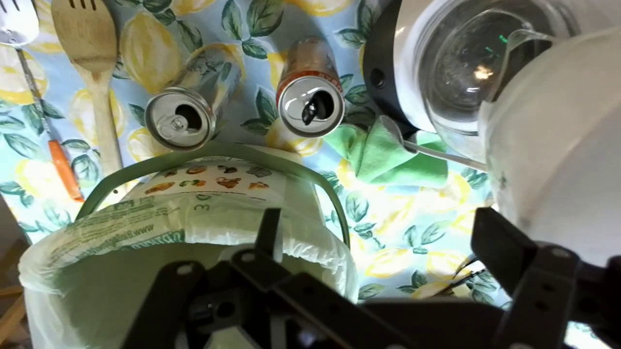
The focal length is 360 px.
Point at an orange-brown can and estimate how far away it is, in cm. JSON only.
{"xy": [310, 87], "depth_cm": 28.4}
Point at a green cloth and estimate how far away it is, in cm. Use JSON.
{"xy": [388, 155], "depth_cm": 43.2}
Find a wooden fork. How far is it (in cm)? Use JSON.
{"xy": [92, 57], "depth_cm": 41.8}
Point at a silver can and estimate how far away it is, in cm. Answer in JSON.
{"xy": [194, 103], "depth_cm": 29.3}
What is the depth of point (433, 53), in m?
0.36
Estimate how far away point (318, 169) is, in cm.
50.1
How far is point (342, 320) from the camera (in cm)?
8.0
